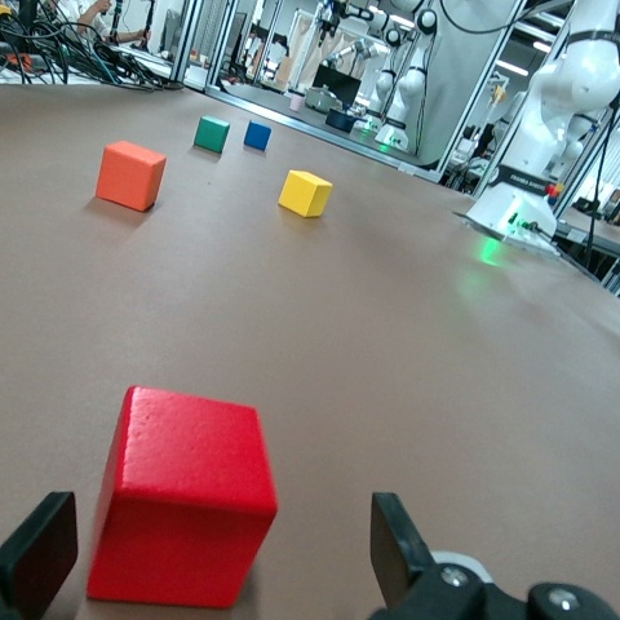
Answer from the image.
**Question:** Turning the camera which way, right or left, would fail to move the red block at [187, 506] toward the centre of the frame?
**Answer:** right

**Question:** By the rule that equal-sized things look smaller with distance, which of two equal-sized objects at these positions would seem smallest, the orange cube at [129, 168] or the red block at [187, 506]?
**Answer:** the orange cube

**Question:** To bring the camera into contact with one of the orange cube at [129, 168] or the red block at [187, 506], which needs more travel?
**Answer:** the orange cube

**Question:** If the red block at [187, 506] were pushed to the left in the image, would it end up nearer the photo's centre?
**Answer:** no

